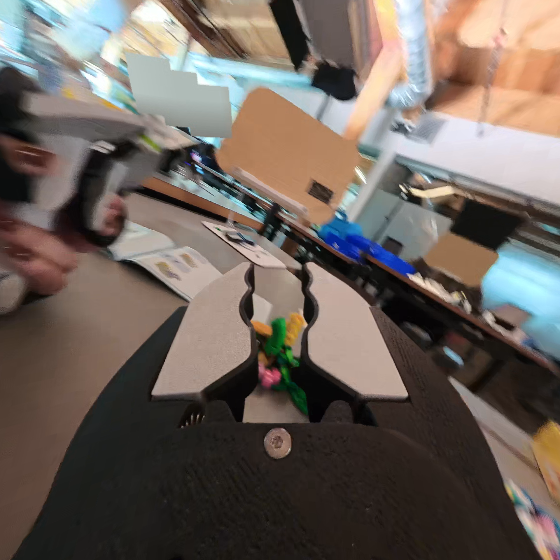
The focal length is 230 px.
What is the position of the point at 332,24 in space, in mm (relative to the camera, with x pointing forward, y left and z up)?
(654, -145, 712)

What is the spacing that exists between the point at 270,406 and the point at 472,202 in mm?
1669

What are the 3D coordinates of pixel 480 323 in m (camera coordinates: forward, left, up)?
(1.371, -1.168, -0.253)

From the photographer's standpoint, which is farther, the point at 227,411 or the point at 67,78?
the point at 67,78

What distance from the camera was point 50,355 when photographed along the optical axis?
151 mm

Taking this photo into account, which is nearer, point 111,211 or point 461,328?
point 111,211

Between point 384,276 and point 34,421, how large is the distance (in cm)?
185.0

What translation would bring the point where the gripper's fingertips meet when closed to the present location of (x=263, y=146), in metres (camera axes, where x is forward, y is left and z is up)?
(0.453, 0.042, 0.332)

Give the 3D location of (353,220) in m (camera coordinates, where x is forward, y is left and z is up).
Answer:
(4.148, -1.305, 1.053)

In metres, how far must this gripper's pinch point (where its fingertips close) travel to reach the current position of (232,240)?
0.49

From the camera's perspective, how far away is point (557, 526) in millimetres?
255

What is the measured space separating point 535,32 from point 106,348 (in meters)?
3.62

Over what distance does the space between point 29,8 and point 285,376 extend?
6047 mm

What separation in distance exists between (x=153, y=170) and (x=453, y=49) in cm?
443.9

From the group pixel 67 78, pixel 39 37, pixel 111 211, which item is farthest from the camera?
pixel 67 78

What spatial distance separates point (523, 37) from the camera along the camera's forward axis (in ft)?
6.66

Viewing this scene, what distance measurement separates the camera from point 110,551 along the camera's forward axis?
37 millimetres

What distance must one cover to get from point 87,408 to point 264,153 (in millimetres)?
614

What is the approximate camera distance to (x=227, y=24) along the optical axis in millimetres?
4336

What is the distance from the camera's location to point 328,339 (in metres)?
0.08

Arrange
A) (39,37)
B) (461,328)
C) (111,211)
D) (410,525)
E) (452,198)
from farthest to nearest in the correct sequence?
(452,198) → (461,328) → (39,37) → (111,211) → (410,525)

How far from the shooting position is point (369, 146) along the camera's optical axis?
3.98 meters

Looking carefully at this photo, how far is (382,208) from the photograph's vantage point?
12.919 ft

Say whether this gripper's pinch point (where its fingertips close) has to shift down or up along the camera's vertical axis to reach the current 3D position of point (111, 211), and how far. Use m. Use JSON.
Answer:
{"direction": "up", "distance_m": 0.039}

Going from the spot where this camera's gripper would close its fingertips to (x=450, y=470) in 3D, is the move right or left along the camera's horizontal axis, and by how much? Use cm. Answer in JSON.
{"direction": "right", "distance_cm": 3.6}

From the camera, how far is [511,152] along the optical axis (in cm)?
298.6

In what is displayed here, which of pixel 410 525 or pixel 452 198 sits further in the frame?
pixel 452 198
